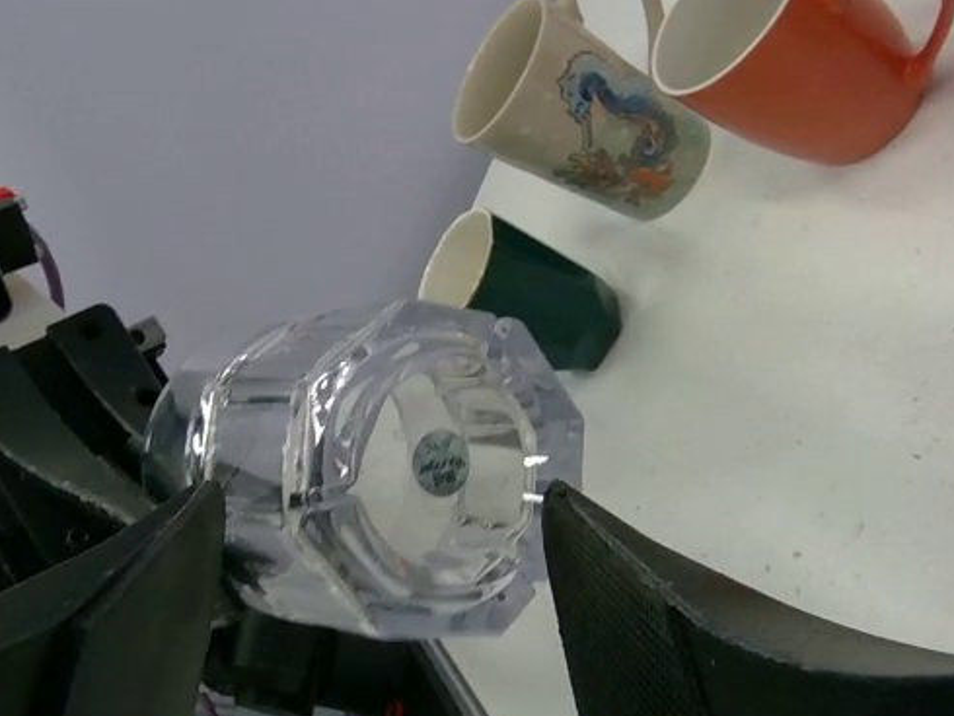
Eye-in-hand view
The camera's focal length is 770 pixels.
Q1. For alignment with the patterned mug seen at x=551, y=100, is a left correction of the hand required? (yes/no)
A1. no

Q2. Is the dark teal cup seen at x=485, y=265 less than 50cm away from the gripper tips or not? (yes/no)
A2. yes

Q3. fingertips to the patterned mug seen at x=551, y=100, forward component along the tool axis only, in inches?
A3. approximately 12.1in

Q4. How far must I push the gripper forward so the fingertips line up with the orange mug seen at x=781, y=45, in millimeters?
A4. approximately 224mm

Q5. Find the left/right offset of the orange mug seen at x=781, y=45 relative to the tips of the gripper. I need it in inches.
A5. right by 6.4in

